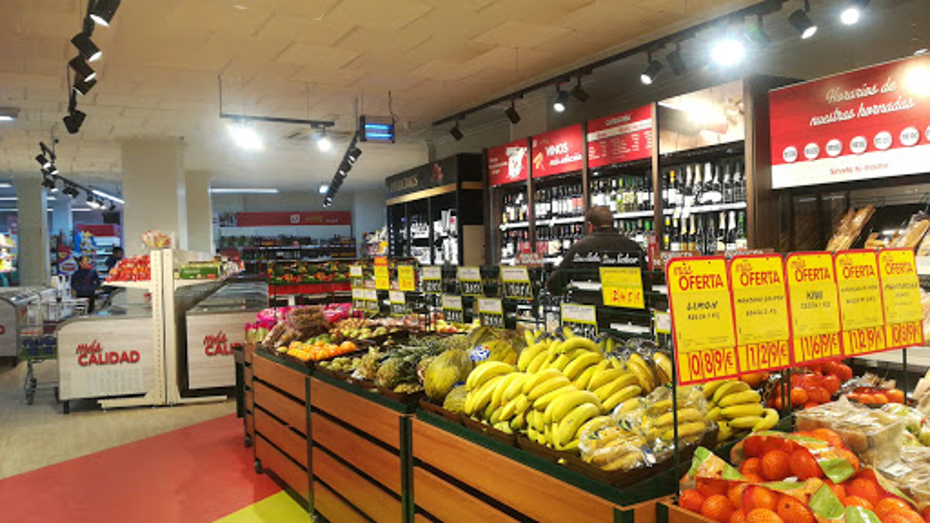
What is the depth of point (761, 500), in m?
1.51
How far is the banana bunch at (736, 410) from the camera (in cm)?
208.2
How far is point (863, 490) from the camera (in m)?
1.59
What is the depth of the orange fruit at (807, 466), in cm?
166.9
